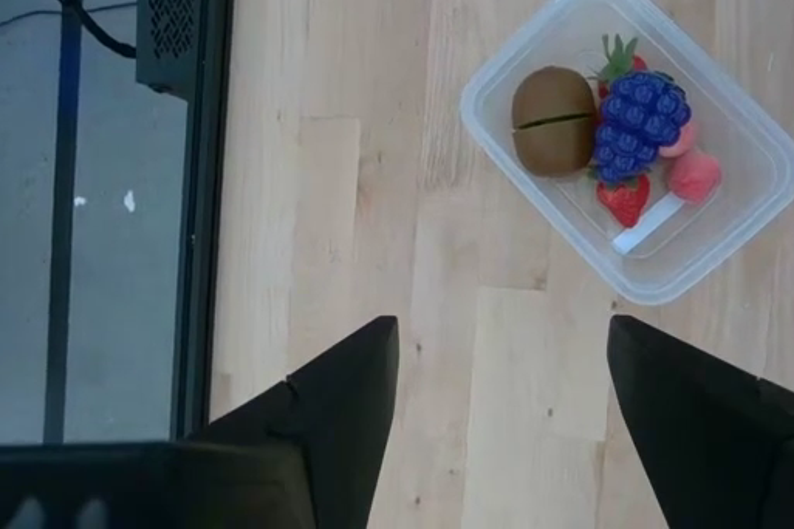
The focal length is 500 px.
Trimming the image from the top edge downward, which of the brown kiwi at (553,98) or the strawberry at (624,197) stays visible longer? the strawberry
With y pointing up, when moving the mouse from the brown kiwi at (553,98) to the strawberry at (624,197), is the vertical offset positive or negative? negative
